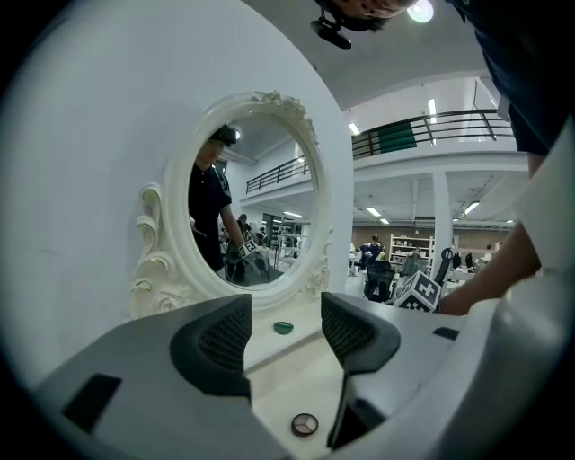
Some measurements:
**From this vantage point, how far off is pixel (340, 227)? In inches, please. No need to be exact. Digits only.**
27

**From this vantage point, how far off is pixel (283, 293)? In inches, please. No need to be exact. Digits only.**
16

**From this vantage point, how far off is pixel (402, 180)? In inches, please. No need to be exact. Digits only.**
83

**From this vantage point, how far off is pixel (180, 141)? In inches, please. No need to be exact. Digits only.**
8

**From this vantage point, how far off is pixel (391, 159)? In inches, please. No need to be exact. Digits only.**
80

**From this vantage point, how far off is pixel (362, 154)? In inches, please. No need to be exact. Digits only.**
105

